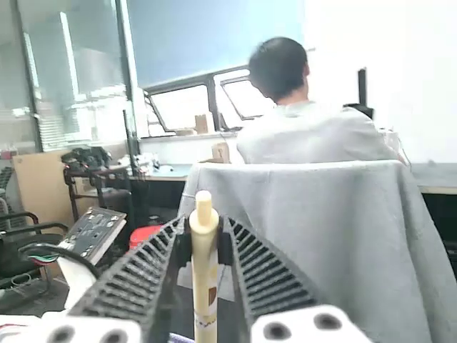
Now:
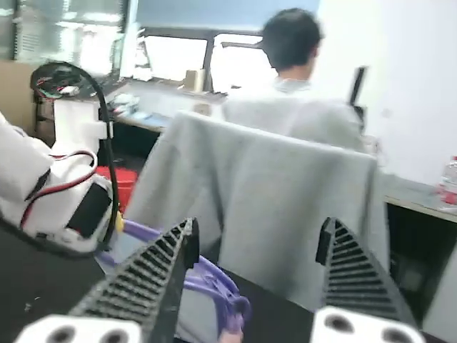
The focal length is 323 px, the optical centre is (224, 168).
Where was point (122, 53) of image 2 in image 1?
[135, 117]
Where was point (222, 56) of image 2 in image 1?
[224, 94]
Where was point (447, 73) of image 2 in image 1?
[451, 48]
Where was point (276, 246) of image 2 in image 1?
[326, 275]
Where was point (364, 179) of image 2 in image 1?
[395, 186]
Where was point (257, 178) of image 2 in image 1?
[286, 211]
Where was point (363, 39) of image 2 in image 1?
[356, 40]
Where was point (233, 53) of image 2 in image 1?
[234, 88]
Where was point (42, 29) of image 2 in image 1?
[59, 116]
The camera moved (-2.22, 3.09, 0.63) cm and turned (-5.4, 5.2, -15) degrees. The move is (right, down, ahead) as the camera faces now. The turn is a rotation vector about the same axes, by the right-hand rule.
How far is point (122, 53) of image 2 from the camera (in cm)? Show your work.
Same point in image 1: (135, 117)
Lens distortion: small
Without the rotation = (135, 117) rotated by (5.4, -5.2, 15) degrees = (122, 57)
Disparity in y = 57 - 53 = 4 px, too small to triangulate
Estimated depth ~ 309.0 cm
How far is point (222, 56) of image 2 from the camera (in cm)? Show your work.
Same point in image 1: (224, 94)
Lens distortion: small
Without the rotation = (224, 94) rotated by (5.4, -5.2, 15) degrees = (218, 60)
Disparity in x = 218 - 222 = -4 px, too small to triangulate
Estimated depth ~ 243.5 cm
